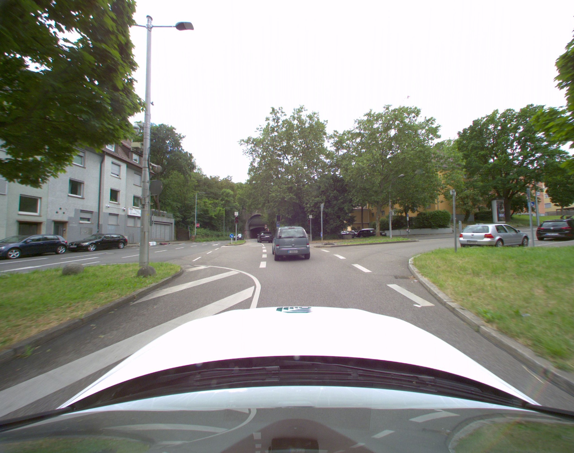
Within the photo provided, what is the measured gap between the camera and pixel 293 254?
30.0ft

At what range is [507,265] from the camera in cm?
623

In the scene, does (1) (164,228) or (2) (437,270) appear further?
(1) (164,228)

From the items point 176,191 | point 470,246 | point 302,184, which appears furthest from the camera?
point 176,191

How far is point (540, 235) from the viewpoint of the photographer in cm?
1521

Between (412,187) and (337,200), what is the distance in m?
9.37

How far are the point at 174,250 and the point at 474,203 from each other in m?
43.8

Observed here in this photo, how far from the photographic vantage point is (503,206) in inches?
1329

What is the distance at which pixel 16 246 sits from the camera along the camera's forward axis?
12738 mm

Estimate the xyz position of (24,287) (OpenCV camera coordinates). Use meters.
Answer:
(-6.52, 1.51, 5.24)

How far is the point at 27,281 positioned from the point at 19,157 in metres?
3.60

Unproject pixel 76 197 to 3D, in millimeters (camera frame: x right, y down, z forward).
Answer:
(-20388, -2633, 20415)

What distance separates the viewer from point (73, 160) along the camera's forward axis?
529cm

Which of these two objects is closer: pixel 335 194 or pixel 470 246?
pixel 470 246

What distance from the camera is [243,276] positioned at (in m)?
6.99

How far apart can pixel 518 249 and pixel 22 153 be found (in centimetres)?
1603

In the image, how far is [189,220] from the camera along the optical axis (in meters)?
42.1

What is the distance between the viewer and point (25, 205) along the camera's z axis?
1807 centimetres

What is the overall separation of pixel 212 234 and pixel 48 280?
4140cm

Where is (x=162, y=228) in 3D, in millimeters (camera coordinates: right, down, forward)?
(-20114, 483, 33536)

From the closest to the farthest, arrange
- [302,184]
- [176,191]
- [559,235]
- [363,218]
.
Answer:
1. [559,235]
2. [302,184]
3. [176,191]
4. [363,218]

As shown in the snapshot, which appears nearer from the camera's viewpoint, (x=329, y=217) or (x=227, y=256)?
(x=227, y=256)

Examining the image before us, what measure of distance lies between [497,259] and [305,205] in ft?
82.6
